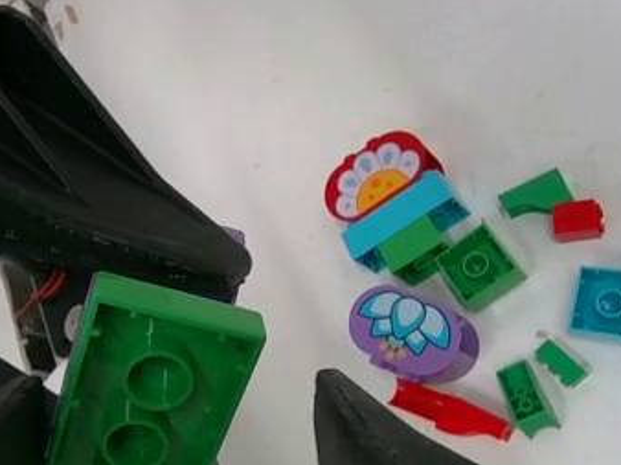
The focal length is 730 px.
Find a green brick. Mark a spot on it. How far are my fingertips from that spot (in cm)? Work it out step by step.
Where the fingertips would meet: at (180, 387), depth: about 14.9 cm
Green brick: at (162, 357), depth: about 13.5 cm
Ahead = object depth - fingertip depth = 13.5 - 14.9 = -1.4 cm
Right of the fingertips: about -0.3 cm
Down from the fingertips: about -0.7 cm
Straight-line distance = sqrt(ahead^2 + right^2 + down^2) = sqrt((-1.4)^2 + (-0.3)^2 + (-0.7)^2) = 1.6 cm
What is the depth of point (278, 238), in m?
0.478
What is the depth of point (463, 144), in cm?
41.3
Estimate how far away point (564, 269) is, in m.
0.365
